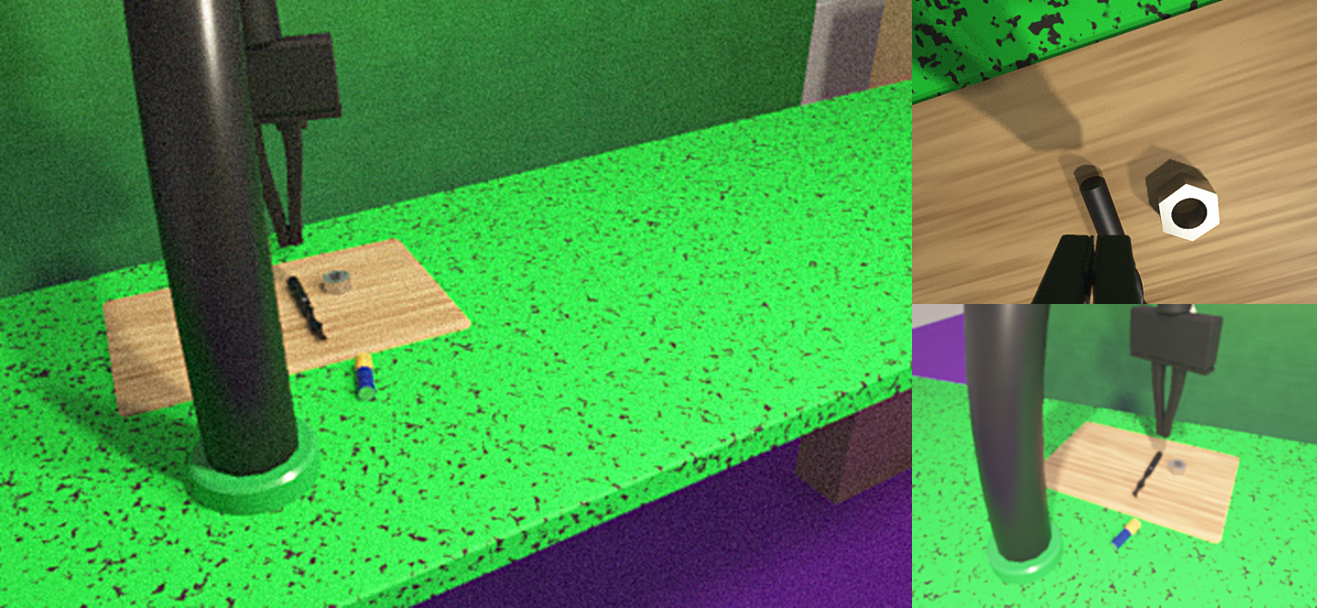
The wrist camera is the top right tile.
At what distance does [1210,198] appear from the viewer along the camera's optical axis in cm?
13.6

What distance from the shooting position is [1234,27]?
123 millimetres

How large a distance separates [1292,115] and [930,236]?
0.599 feet

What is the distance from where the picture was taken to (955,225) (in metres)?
0.159

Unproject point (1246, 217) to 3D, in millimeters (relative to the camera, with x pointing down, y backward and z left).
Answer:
(33, -155, -66)

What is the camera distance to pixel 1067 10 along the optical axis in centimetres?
12.5

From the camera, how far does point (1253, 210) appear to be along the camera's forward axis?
153mm

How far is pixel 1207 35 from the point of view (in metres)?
0.125

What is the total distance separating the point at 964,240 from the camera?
0.532 feet

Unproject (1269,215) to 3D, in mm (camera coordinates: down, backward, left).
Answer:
(32, -154, -78)

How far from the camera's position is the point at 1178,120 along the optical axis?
138 mm

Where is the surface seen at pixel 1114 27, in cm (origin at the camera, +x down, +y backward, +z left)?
(-5.1, -12.7, 0.0)

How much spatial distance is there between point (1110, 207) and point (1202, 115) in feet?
0.192

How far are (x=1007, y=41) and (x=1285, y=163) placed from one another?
0.136 m

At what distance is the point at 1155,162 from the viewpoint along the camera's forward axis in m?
0.145
